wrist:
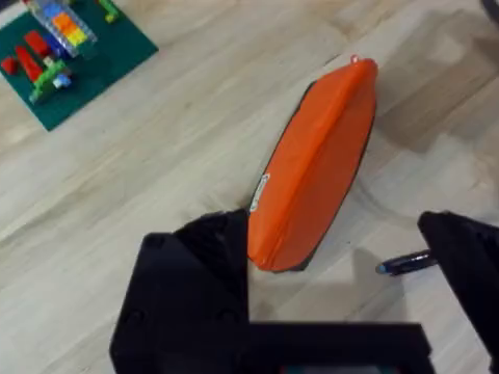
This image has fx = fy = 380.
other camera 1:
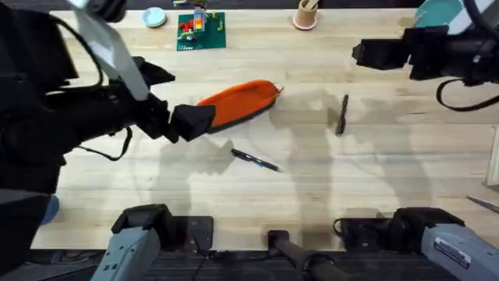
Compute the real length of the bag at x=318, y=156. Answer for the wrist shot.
Roughly 213 millimetres at its longest.

